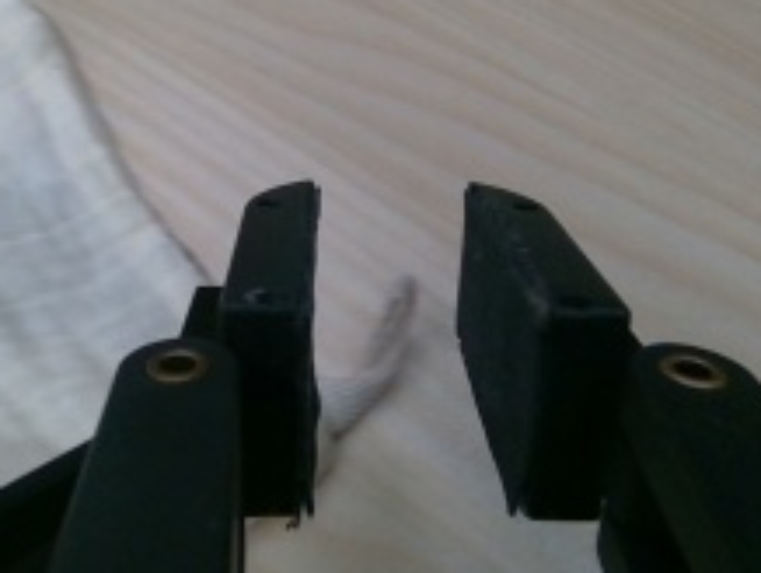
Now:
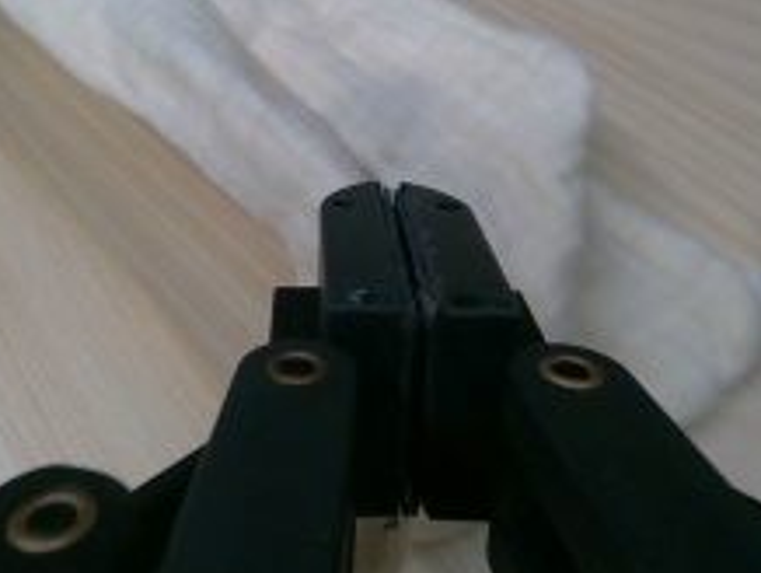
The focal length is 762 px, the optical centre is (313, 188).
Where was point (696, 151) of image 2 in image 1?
[330, 209]
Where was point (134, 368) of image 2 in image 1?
out of view
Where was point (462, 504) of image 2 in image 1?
on the gripper
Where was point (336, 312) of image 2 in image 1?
on the gripper
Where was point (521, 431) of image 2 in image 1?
on the gripper
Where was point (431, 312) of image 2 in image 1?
on the gripper
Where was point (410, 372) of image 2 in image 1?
on the gripper
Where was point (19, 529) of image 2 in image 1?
on the gripper
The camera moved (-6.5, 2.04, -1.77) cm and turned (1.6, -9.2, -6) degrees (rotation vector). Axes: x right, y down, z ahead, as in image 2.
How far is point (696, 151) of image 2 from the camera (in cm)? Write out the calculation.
Match in image 1: (330, 209)
Lens distortion: small
Corrected for the turn = (330, 209) rotated by (-1.6, 9.2, 6) degrees = (450, 239)
Parallax in x = 450 - 696 = -246 px
Pixels from centre = 450 - 313 = 137 px
Depth = (focal length * move right - pixels from centre * move ahead) / parallax = (762 * (-6.5) - 137 * (-1.77)) / (-246) = (-4953 - (-242.49)) / (-246) = -4710.51 / (-246) = 19.1 cm
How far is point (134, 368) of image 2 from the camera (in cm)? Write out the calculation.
Match in image 1: out of view, so can't triangulate
Depth ≈ 16.9 cm
